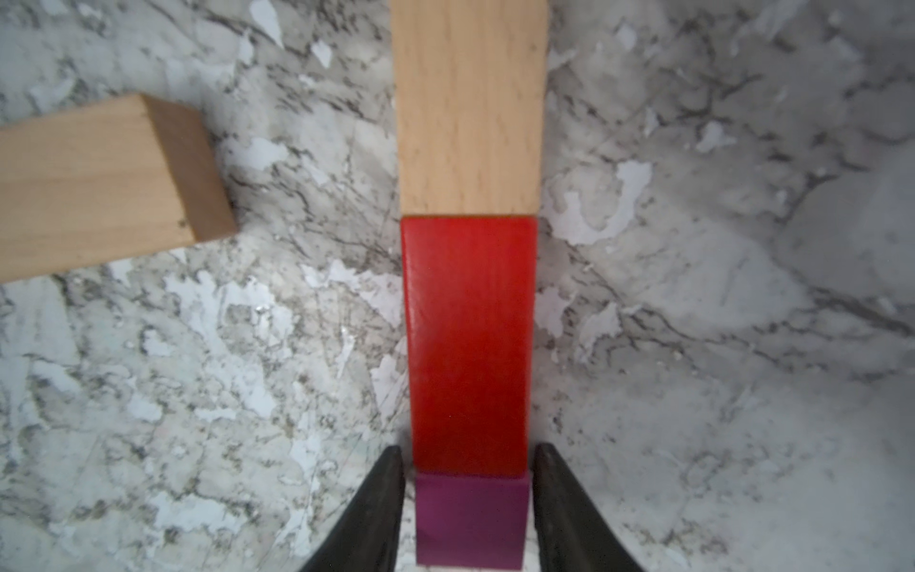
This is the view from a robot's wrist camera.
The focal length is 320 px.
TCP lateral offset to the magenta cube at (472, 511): right by 0.3 centimetres
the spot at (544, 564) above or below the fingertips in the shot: below
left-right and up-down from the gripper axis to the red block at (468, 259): right by 0.1 centimetres and up by 6.2 centimetres
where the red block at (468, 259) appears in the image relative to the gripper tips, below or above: above
